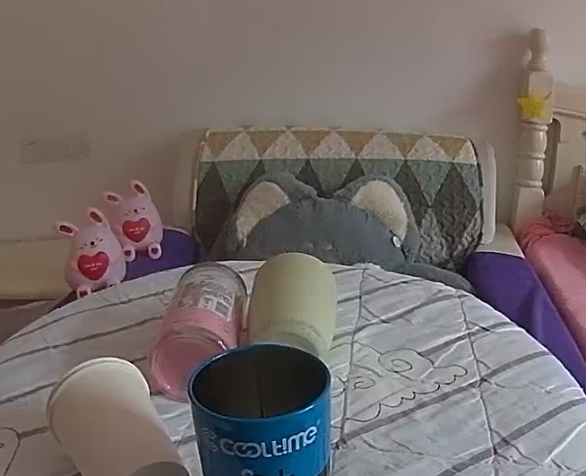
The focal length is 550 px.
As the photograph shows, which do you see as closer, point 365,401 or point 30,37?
point 365,401

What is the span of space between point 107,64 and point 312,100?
1.931 feet

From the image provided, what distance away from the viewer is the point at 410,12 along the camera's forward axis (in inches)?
51.31

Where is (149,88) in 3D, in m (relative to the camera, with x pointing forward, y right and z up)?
(1.482, -0.389, 0.435)

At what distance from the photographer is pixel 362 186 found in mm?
1185

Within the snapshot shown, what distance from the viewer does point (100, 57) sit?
147.4 cm

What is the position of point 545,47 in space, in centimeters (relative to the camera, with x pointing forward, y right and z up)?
(121.4, 60.2, 50.8)

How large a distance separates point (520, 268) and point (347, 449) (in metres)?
0.849

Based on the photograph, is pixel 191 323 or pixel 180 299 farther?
pixel 180 299

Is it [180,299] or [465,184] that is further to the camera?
[465,184]

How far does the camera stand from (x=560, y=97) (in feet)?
4.108

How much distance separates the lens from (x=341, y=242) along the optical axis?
3.690 feet

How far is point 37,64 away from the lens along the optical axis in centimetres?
150.8

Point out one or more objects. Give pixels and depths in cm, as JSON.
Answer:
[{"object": "striped quilt", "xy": [384, 426], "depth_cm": 37.5}, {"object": "white paper cup", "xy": [116, 439], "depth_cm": 28.6}, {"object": "pink cup", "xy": [201, 318], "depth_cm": 41.1}, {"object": "pale green cup", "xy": [295, 309], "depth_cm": 43.1}]

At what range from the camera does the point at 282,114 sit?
1447 millimetres

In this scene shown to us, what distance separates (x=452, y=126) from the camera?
1.376m

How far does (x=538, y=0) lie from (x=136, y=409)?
1368 mm

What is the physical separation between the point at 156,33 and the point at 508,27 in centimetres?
90.5
